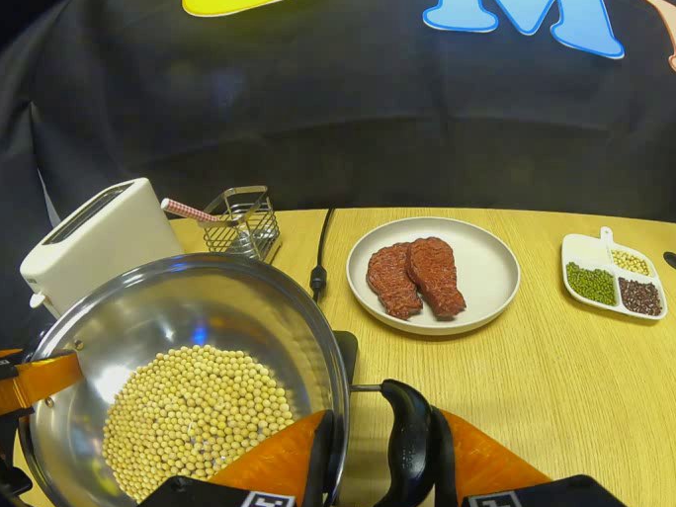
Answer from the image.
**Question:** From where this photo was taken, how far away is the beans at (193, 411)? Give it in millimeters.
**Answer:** It's 184 millimeters away.

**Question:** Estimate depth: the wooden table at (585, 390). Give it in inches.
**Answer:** 8.1 inches.

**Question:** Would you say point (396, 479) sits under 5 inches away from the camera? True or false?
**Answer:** true

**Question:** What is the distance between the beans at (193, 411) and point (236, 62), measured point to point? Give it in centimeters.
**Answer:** It's about 56.2 centimeters.

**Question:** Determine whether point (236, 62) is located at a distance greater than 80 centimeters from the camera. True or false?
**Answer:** false

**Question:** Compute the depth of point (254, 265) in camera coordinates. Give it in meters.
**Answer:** 0.213 meters.

